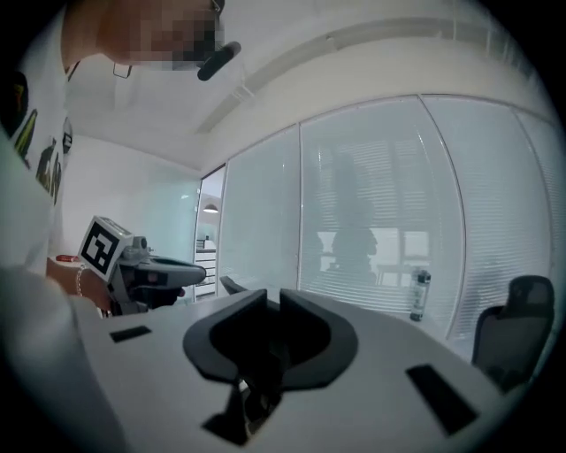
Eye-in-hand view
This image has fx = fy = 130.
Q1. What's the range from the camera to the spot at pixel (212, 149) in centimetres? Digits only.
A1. 212

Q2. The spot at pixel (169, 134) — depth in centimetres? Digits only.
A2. 184

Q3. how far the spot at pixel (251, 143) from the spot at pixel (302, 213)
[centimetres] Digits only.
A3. 112

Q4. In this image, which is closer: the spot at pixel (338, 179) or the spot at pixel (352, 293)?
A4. spot at pixel (352, 293)

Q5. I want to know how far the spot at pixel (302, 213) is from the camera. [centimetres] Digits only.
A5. 99

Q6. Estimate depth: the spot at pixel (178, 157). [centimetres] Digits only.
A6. 201

